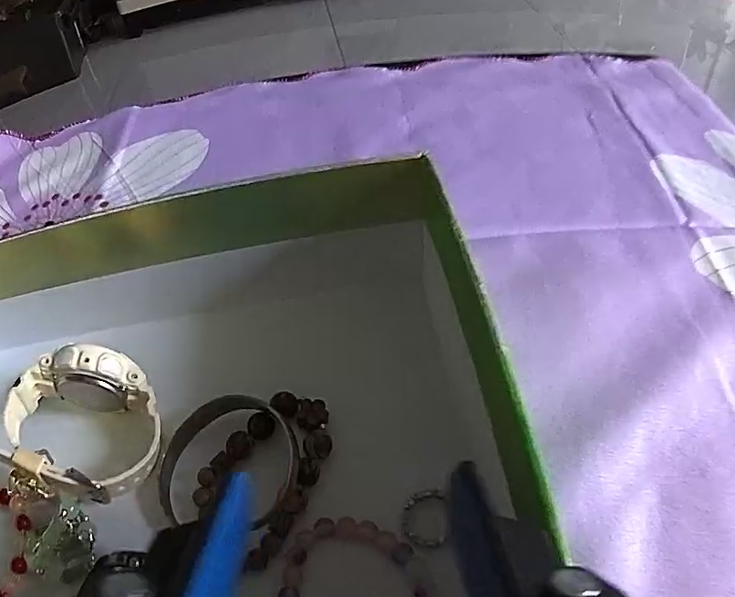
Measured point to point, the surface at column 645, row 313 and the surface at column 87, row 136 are 396 millimetres apart.
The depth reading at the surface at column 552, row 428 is 216 millimetres.
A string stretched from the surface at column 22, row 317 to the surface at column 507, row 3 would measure 1690 millimetres.
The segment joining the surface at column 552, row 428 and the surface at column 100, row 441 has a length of 194 millimetres.
